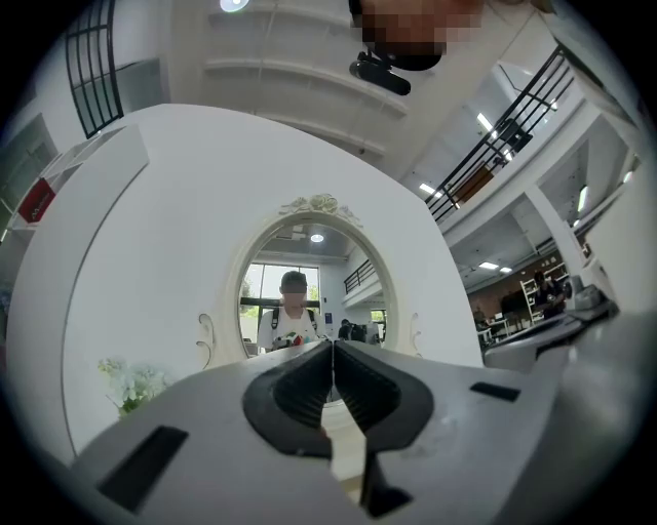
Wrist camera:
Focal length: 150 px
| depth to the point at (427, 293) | 0.567 m |
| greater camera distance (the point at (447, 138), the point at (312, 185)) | the point at (447, 138) |
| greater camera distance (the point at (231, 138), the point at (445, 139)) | the point at (445, 139) |
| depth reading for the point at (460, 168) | 2.255 m |
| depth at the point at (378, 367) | 0.067 m |
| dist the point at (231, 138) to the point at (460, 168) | 3.756 m |
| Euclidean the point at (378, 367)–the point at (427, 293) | 0.628 m |
